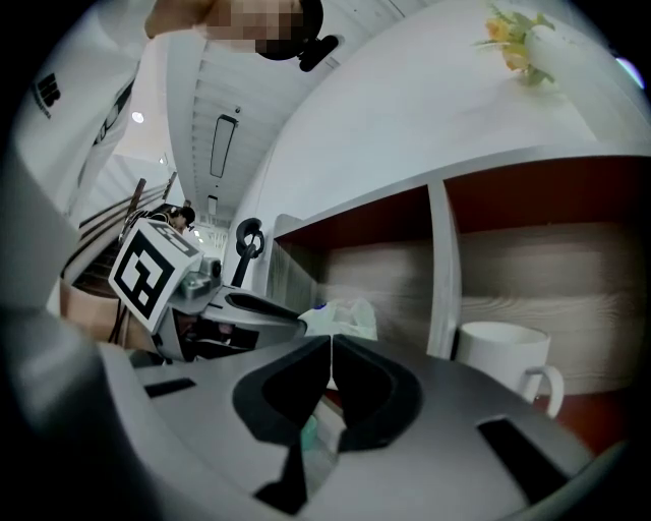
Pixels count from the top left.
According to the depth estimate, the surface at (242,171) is 2263 mm from the camera.
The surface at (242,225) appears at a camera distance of 620 mm.
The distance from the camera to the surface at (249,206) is 1631 mm.
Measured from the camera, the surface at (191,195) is 2913 mm away.
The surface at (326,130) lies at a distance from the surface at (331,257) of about 571 mm.
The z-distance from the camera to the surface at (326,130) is 546 mm.
